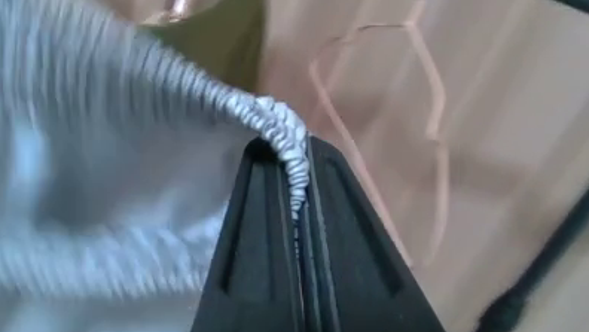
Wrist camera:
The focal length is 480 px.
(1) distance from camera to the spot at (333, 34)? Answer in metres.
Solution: Roughly 0.742m from the viewpoint.
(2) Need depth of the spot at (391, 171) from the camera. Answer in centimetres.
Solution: Somewhere near 81.1cm.
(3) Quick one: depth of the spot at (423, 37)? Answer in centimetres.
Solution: The depth is 73.0cm.
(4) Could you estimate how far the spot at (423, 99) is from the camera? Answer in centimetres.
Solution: Its depth is about 76.3cm.
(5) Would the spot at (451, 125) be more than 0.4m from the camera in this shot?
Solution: Yes.
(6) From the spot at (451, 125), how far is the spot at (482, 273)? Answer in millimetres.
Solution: roughly 271mm
